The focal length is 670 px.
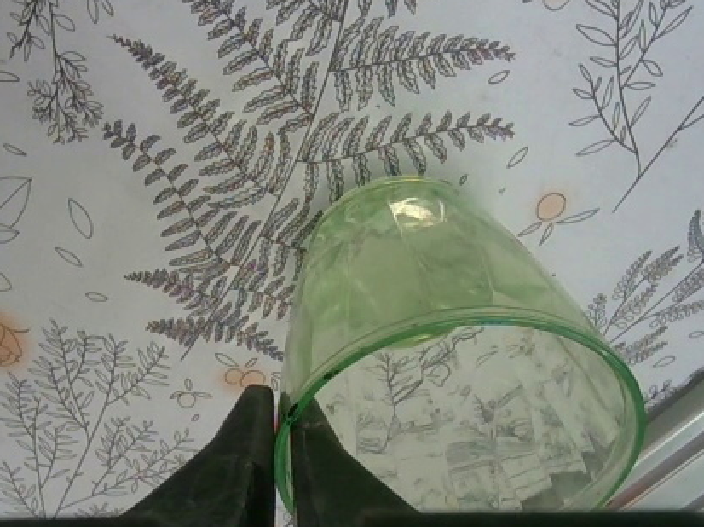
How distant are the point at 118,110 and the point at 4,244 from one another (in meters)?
0.054

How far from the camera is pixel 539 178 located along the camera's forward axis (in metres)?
0.191

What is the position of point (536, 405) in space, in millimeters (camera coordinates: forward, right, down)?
(164, 44, 34)

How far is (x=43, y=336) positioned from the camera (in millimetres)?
201

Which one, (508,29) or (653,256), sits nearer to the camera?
(508,29)

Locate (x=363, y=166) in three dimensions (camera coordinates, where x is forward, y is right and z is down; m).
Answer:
(0.183, 0.003, -0.026)

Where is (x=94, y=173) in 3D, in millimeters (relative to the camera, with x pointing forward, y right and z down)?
(175, -69, -24)

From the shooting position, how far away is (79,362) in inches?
8.18

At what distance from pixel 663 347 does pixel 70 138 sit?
195 millimetres

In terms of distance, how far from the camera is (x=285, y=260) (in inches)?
7.71

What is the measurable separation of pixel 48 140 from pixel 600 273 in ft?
0.535

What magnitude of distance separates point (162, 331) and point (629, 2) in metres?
0.153

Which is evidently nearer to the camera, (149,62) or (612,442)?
(612,442)

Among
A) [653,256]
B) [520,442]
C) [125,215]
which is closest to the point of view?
[520,442]

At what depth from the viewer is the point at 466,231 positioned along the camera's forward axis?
0.156 meters

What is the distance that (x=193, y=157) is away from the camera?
0.176 m

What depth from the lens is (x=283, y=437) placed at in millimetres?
117

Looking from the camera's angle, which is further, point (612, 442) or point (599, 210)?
point (599, 210)

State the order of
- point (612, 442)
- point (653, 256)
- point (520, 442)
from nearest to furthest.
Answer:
point (612, 442), point (520, 442), point (653, 256)

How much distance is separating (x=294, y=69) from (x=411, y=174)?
0.140 feet

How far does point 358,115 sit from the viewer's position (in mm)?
176

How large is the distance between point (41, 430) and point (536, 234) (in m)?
0.177

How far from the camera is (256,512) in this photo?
0.255 feet
